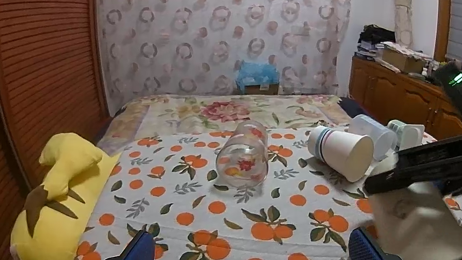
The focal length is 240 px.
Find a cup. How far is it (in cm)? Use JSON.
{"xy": [347, 153], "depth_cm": 30.2}
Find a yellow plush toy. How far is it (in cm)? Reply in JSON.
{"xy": [56, 196], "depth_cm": 37.1}
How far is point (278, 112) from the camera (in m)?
1.31
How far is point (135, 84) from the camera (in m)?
1.99
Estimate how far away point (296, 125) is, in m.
1.17
